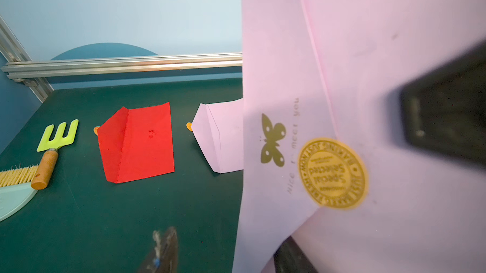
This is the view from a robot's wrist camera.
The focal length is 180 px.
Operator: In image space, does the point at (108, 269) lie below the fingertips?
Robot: yes
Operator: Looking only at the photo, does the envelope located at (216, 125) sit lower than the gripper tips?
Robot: no
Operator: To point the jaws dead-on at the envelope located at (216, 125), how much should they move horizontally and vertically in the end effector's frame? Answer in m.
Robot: 0.020 metres to the left and 0.109 metres down
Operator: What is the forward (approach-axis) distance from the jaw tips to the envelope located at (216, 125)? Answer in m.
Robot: approximately 0.334 metres
